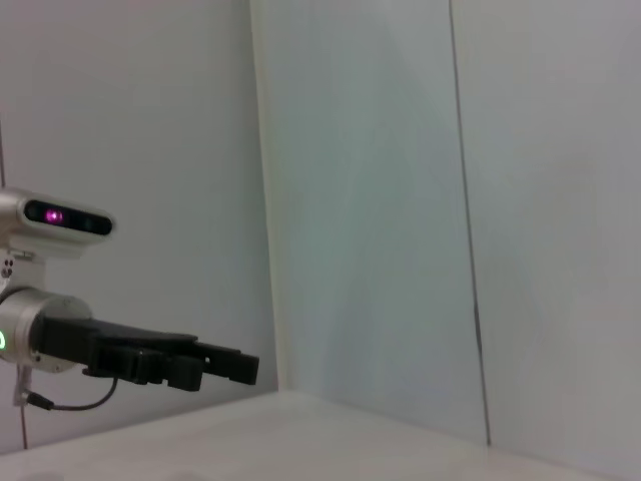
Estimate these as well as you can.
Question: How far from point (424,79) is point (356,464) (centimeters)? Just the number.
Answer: 43.0

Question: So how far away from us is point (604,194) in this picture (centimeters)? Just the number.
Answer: 53.9

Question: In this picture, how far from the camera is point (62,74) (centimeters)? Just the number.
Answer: 75.9

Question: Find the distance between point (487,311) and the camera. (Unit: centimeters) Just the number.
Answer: 64.9

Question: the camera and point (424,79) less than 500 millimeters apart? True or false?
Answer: false

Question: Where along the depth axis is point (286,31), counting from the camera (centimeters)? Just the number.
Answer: 88.0

